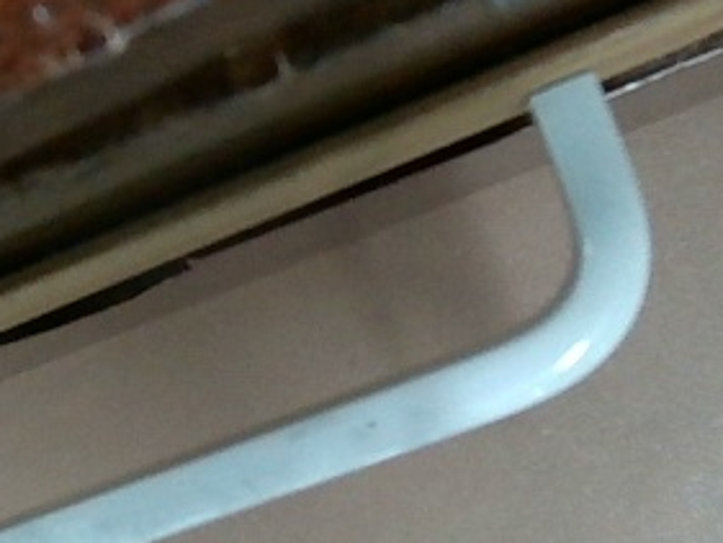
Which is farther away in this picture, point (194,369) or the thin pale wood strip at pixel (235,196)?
point (194,369)
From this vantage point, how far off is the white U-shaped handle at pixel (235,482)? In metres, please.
0.114
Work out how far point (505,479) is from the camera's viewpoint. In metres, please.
0.266
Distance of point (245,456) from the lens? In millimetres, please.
114
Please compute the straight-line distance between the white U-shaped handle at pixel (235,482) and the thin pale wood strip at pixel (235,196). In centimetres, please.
3.3
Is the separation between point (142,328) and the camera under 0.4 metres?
Yes.
